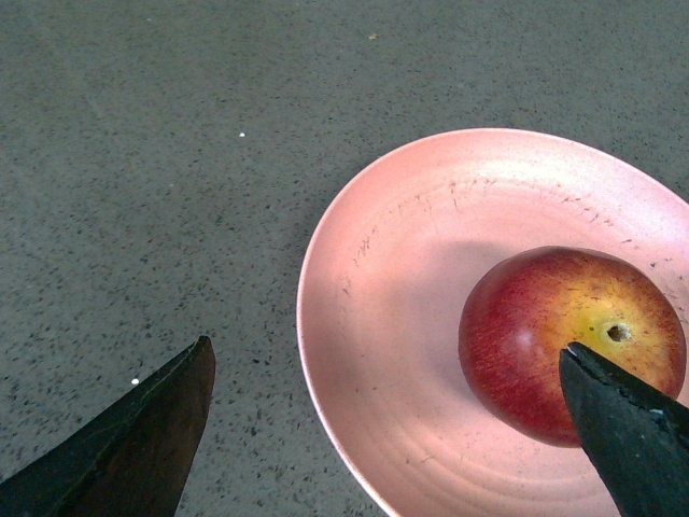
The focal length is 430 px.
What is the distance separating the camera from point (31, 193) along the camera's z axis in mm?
258

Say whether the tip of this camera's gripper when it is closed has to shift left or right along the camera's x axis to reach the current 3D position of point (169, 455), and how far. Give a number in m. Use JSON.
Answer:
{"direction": "left", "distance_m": 0.042}

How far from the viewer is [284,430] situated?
7.66 inches

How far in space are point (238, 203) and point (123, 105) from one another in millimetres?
125

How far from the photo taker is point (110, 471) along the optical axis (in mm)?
64

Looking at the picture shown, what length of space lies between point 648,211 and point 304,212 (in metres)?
0.197

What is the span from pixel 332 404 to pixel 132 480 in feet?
0.377

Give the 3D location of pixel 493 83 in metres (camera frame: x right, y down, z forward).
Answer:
(0.114, -0.138, 0.324)

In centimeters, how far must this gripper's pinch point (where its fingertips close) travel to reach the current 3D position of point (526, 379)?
7.6

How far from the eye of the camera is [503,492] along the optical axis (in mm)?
182

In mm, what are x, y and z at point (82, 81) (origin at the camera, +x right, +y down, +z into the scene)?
(-190, -134, 310)

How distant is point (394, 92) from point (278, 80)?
0.283 feet

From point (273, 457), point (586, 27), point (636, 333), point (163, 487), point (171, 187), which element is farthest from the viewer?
point (586, 27)

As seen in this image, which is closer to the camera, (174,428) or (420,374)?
(174,428)

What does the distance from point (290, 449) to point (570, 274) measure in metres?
0.137

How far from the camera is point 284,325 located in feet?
0.722

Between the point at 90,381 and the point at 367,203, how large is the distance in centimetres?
16.5

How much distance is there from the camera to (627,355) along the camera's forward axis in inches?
5.55

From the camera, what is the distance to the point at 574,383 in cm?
9.6

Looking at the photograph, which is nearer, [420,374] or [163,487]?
[163,487]

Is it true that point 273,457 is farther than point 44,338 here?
No

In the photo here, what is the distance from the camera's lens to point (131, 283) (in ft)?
0.752

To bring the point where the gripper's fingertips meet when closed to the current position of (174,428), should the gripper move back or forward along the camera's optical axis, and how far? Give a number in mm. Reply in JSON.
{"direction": "back", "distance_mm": 19}

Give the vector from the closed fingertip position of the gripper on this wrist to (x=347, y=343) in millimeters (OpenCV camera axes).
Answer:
(-7, 16, 106)

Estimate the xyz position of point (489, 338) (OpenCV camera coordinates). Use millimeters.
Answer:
(56, 28, 166)

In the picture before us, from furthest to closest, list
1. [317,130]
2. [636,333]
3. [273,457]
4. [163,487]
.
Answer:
[317,130], [273,457], [636,333], [163,487]

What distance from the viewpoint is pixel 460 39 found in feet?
1.151
